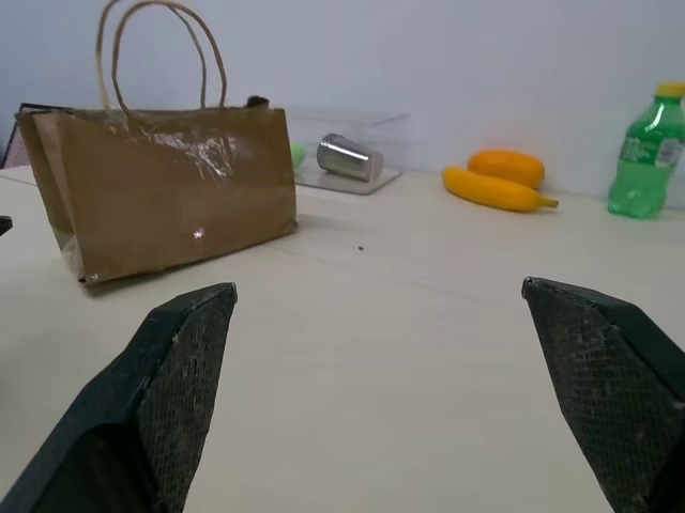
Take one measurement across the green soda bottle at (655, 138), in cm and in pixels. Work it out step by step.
Actual size ≈ 16.0 cm
Edges: (632, 217), (673, 82)
Size in the image = √((673 − 632)² + (217 − 82)²) = 141 px
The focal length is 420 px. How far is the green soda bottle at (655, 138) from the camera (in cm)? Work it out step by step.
Depth = focal length × actual size ÷ size in the image = 420 × 16.0 ÷ 141 = 47.7 cm
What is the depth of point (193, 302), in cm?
8.1
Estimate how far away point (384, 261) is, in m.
0.391
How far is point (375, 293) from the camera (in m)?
0.334
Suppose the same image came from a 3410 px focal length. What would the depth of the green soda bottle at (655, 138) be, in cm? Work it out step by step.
Depth = focal length × actual size ÷ size in the image = 3410 × 16.0 ÷ 141 = 387.0 cm
